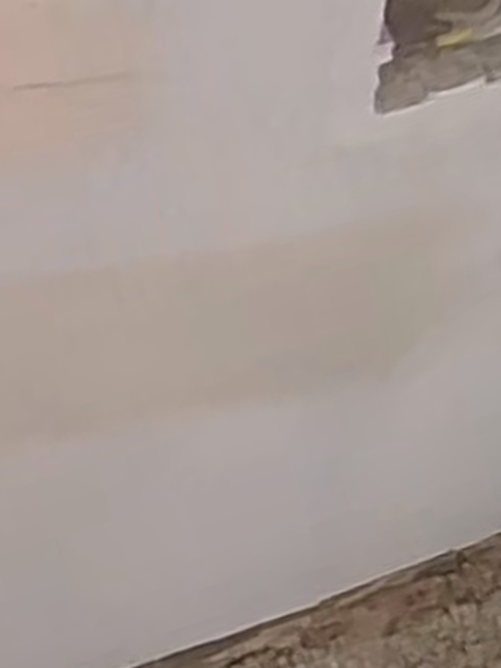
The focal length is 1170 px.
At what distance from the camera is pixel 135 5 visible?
0.350 metres

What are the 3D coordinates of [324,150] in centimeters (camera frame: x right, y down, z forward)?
(2.8, -6.7, 44.7)

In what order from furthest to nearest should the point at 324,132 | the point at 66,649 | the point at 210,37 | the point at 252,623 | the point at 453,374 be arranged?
the point at 252,623
the point at 66,649
the point at 453,374
the point at 324,132
the point at 210,37

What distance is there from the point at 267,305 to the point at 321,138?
4.39 inches

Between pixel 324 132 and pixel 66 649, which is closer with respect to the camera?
pixel 324 132

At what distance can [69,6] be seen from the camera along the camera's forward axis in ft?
1.123

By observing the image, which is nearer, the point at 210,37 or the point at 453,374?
the point at 210,37

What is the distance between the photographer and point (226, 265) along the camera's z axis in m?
0.495

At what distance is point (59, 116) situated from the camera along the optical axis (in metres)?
0.381

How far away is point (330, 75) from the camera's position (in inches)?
16.07

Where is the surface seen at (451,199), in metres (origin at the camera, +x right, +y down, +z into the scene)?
(0.085, -0.056, 0.503)

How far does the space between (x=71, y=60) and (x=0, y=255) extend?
97mm

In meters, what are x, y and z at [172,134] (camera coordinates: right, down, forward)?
(-0.026, -0.066, 0.406)

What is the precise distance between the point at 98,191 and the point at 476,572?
88.0cm

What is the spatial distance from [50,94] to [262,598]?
0.621 m

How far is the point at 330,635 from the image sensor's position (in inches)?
46.19

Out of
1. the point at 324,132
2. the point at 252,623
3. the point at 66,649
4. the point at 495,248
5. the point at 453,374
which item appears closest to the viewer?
the point at 324,132

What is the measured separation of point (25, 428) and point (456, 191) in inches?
8.80

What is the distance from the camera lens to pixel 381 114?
440 mm

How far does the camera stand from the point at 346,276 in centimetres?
53.4

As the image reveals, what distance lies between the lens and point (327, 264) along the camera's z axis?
518 millimetres

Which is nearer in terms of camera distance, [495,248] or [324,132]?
[324,132]

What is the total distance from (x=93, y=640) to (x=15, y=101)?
569mm
